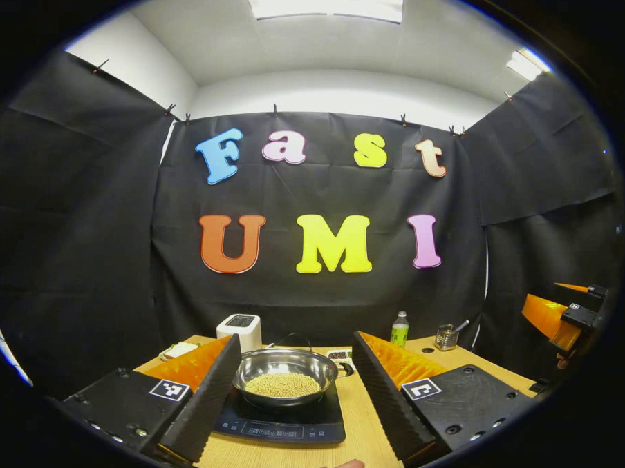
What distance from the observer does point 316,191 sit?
3.333 feet

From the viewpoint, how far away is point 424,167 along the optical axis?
104.2cm

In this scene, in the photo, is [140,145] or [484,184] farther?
[484,184]

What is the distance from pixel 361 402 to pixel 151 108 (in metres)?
1.679

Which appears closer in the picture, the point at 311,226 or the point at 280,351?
the point at 280,351

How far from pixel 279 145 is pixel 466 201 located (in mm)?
1035

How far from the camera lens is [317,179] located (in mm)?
1025

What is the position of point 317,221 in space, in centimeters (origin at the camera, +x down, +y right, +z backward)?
(-6.5, 2.4, -98.9)

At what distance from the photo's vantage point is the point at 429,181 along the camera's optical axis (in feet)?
3.369

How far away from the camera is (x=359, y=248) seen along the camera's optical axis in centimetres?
97.8

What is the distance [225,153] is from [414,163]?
1.001 metres

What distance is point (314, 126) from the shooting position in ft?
3.562

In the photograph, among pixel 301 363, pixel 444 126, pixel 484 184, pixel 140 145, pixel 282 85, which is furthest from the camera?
pixel 282 85

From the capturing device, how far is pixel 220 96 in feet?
4.822

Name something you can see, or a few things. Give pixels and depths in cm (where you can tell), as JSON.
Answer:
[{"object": "cooktop", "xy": [282, 423]}, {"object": "white boxy toaster", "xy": [239, 330]}, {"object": "wire cup", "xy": [446, 337]}, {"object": "wooden table", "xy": [369, 431]}, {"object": "small tray", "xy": [339, 354], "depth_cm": 66.8}, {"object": "green bottle", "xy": [399, 329], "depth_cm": 62.8}]

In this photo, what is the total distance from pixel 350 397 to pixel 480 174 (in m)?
1.307

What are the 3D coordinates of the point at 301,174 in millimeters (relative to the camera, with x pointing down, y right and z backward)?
(-326, -52, -1023)

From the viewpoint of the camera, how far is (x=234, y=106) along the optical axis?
1.407 meters
